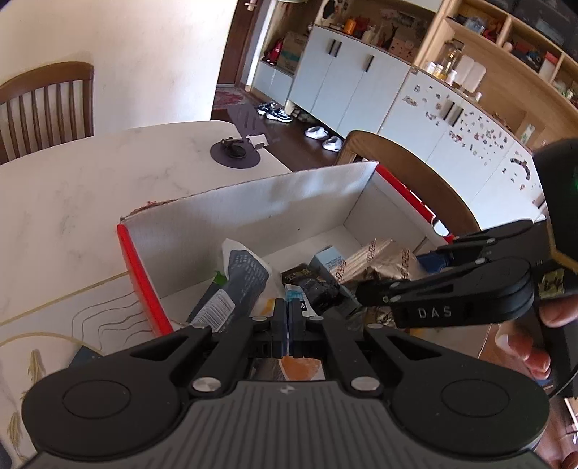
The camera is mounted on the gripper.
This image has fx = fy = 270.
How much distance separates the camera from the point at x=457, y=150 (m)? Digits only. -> 1.409
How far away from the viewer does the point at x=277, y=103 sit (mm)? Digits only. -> 2562
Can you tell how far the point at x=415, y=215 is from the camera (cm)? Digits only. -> 28.3
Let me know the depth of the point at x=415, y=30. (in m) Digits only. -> 1.481
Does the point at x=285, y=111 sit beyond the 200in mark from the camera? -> nope
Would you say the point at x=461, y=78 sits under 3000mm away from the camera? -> yep
